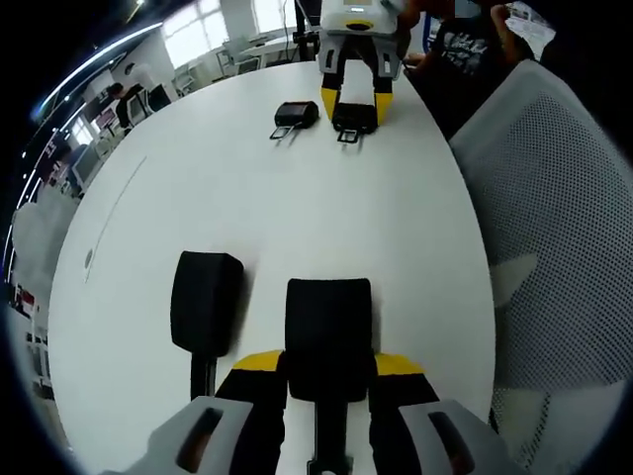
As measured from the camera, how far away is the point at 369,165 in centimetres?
19.8

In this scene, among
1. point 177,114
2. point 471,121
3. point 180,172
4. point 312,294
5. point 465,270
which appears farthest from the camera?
point 177,114

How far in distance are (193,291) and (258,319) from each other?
0.052 m

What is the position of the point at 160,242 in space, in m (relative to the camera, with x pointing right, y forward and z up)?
(-0.183, 0.180, 0.010)

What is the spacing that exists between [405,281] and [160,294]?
221 mm

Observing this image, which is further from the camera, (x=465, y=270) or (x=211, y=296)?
(x=465, y=270)

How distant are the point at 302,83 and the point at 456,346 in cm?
47.7

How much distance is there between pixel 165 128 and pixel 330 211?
1.638 ft

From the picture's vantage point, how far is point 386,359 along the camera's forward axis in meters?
0.091

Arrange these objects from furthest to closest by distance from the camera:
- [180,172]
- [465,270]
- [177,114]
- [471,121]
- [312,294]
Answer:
[177,114] → [180,172] → [471,121] → [465,270] → [312,294]

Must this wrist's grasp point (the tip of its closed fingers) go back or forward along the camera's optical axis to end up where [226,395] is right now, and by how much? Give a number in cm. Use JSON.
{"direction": "back", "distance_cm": 5.5}

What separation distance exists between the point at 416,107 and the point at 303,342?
0.359 meters

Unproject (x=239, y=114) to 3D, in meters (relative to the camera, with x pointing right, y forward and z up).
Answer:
(-0.146, 0.280, 0.234)

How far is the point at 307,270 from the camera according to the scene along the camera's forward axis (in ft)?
0.512

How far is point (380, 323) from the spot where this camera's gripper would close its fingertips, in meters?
0.041

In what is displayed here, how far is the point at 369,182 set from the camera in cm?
18.8

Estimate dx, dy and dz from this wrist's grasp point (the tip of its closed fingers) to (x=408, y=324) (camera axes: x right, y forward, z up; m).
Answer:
(0.055, 0.018, 0.007)

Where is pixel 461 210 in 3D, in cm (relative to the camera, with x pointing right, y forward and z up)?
(13.2, 17.0, 4.0)

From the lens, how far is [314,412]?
0.112 metres

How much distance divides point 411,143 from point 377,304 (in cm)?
19.3

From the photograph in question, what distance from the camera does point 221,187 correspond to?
0.202m

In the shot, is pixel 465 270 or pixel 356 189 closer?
pixel 465 270

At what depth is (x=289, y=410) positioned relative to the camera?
113 mm

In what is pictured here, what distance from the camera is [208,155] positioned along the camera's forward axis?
0.234m

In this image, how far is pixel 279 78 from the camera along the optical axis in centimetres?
35.5

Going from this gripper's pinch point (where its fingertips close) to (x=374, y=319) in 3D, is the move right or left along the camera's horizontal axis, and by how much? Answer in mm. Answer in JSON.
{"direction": "right", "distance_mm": 30}

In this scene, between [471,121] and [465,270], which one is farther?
[471,121]
